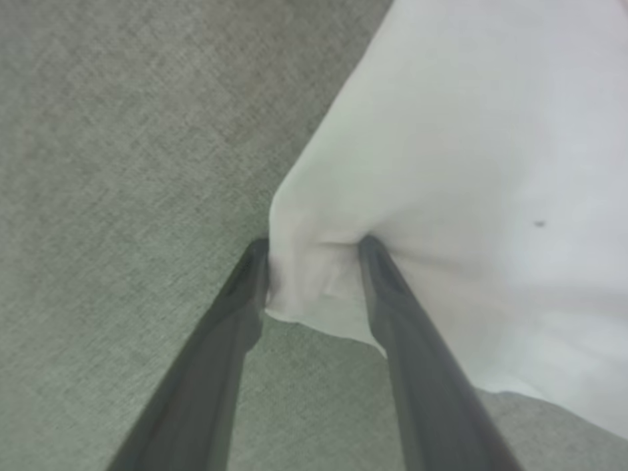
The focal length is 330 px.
### Estimate, in the real 3D scene, the distance from the white sleeve at (504,195) to pixel (468,182). Round it.
1 centimetre

### Which sits further from the lens, pixel (560,426) or pixel (444,219)?
Options: pixel (444,219) | pixel (560,426)
pixel (560,426)

### In this picture, how far from the camera is pixel (468,182)?
Options: 9 centimetres | 4 centimetres | 19 centimetres
9 centimetres

### Could you tell me how far apart pixel (313,235) and pixel (538,11) really are?
Options: 8 centimetres | 4 centimetres
8 centimetres

### distance camera the white sleeve at (504,195)
Options: 9 centimetres | 6 centimetres | 4 centimetres
9 centimetres

